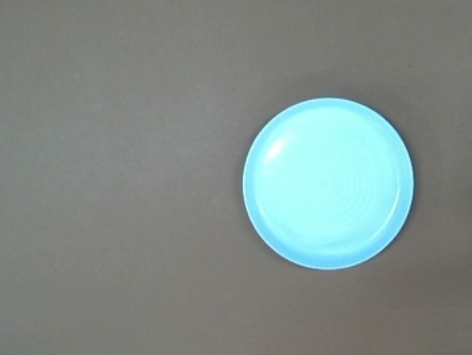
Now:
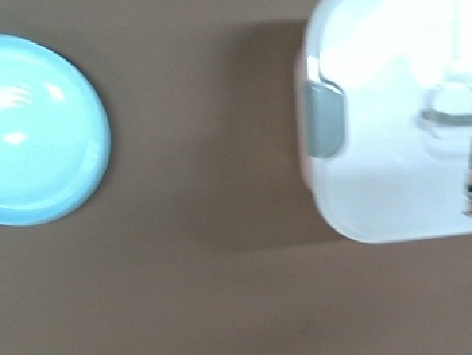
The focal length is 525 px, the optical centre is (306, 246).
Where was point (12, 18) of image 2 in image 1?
[330, 81]
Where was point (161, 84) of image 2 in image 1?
[462, 127]
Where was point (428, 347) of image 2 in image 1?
out of view
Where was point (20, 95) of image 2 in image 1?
[337, 150]
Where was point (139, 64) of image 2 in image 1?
[442, 109]
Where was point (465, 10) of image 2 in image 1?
out of view
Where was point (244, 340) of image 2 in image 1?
out of view
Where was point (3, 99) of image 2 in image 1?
[322, 155]
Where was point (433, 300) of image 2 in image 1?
out of view
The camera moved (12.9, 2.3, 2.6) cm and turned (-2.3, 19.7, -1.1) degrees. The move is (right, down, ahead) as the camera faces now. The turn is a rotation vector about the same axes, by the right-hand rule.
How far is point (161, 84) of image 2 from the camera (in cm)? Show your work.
In image 1: (462, 127)
Lens distortion: small
With the camera's turn undone = (462, 127) rotated by (2.3, -19.7, 1.1) degrees = (280, 111)
Disparity in x = 280 − 161 = 119 px
Pixels from centre = 280 − 306 = -26 px
Depth = (focal length × move right − pixels from centre × move ahead) / disparity = (525 × 12.9 − (-26) × 2.6) / 119 = (6772.5 − (-67.6)) / 119 = 6840.1 / 119 = 57.5 cm
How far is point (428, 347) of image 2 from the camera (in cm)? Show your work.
In image 1: out of view, so can't triangulate
Depth by eye ≈ 72.7 cm
